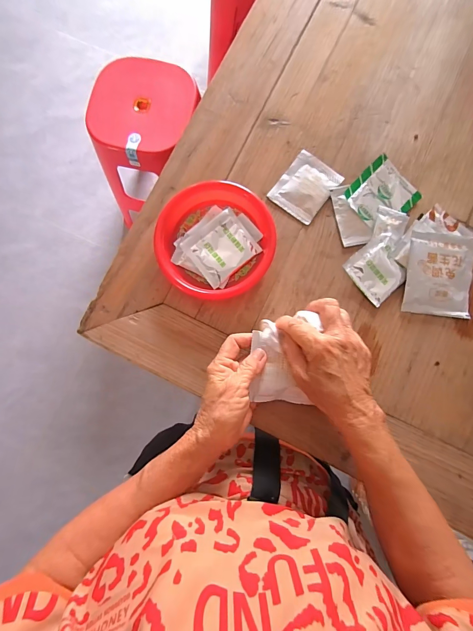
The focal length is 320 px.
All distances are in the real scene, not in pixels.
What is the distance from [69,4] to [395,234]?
6.410 ft

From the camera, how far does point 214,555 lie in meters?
0.241

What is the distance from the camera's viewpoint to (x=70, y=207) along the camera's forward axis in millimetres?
1291

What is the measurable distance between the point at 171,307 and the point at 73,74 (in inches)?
61.86

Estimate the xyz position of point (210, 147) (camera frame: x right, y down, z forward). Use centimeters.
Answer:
(-3.4, -22.2, 42.3)

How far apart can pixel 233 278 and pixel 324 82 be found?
295 mm

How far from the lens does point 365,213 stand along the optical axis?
0.393m

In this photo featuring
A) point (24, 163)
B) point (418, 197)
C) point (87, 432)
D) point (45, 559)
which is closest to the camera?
point (45, 559)

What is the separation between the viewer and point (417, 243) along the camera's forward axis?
376mm

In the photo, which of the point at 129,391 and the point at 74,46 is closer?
the point at 129,391

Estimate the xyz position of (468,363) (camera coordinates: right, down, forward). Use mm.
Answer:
(272, 56, 374)

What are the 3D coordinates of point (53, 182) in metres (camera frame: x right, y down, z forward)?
(-0.756, -0.547, 1.317)

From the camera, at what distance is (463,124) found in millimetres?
412

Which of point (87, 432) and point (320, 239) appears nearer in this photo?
point (320, 239)

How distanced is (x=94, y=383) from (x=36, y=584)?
3.379ft

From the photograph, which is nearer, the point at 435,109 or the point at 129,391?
the point at 435,109

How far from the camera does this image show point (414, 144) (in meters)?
0.408

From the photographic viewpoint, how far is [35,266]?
1274 mm

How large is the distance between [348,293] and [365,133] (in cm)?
21.4

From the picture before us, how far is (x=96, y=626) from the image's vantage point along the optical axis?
22.1 cm

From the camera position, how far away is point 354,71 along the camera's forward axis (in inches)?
16.88

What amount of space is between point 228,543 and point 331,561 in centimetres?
7.9

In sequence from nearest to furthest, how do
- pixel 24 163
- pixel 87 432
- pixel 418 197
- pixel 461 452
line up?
pixel 461 452, pixel 418 197, pixel 87 432, pixel 24 163
